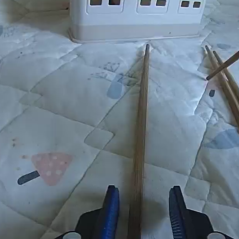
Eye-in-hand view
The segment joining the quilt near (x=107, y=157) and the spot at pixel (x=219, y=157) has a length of 0.079 m.
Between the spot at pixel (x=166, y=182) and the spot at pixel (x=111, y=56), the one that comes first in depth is the spot at pixel (x=166, y=182).
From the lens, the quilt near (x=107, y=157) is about 0.153 m away.
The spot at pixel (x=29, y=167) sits 0.142 m from the camera.
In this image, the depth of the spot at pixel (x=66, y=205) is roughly 0.125 m.
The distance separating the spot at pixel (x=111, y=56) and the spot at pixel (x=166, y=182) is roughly 0.162 m.
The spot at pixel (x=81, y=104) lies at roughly 0.190 m from the camera.
